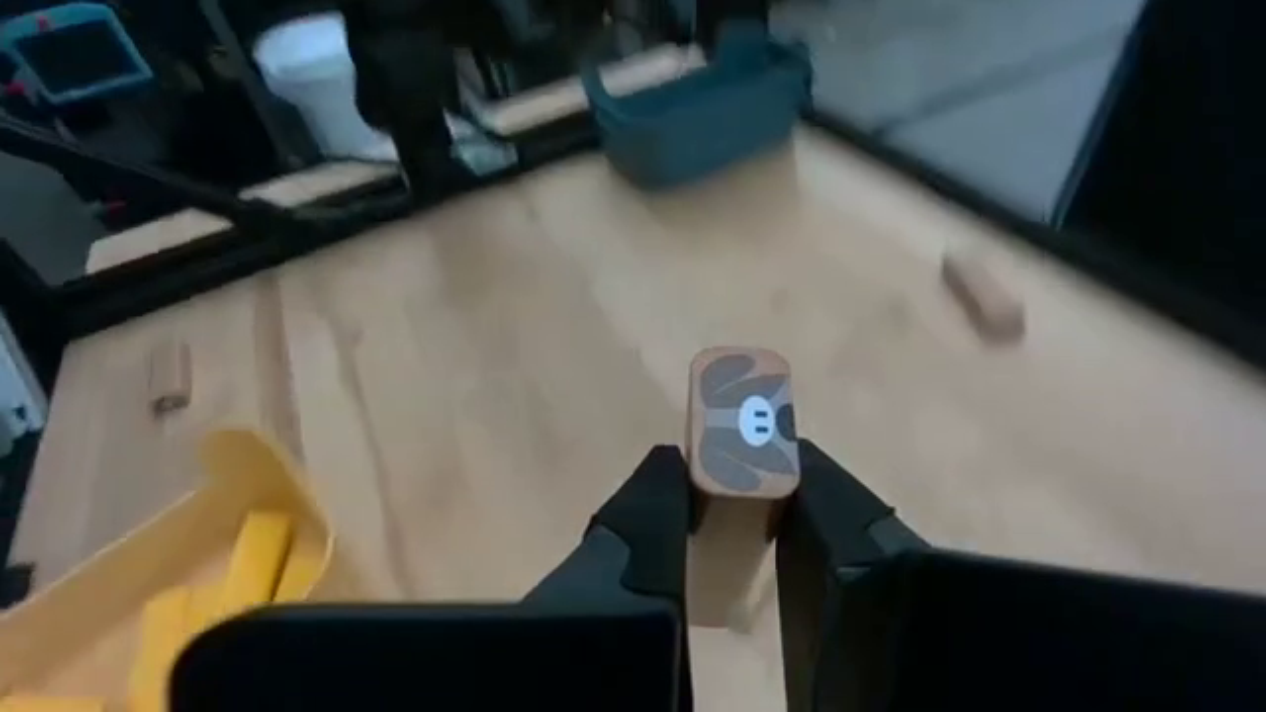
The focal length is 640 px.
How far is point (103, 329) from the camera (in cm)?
57.3
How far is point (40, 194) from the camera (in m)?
2.67
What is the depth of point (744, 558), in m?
0.10
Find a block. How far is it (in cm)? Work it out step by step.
Pixel: (262, 546)
Endpoints: (230, 558), (279, 574)
Size in pixels = √((279 − 230)² + (574 − 558)²) = 52 px
Real size ≈ 3.0 cm
Distance = focal length × real size / size in pixels = 640 × 3.0 / 52 = 36.9 cm
